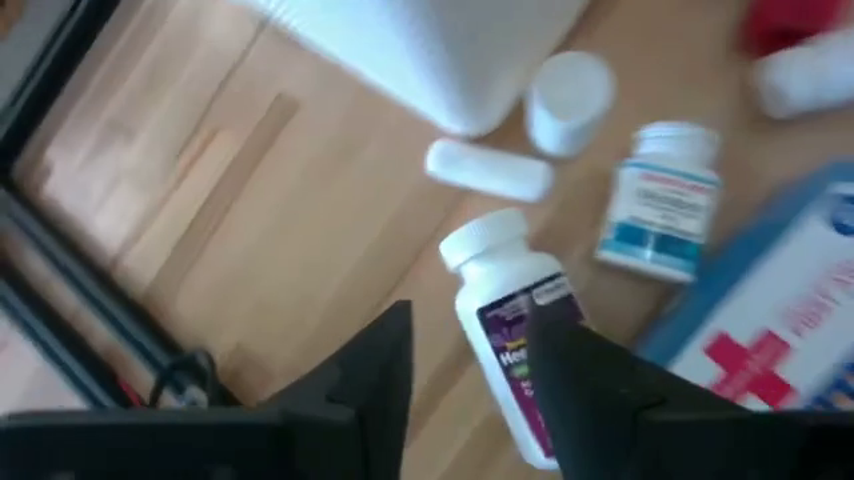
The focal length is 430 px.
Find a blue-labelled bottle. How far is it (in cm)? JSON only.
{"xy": [657, 200], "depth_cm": 22.8}
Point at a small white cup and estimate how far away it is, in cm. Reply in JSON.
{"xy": [571, 99], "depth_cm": 21.3}
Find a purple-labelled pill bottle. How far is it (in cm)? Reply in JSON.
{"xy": [514, 332], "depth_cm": 21.3}
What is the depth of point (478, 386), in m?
0.277
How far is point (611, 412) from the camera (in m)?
0.065
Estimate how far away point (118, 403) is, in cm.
32.5
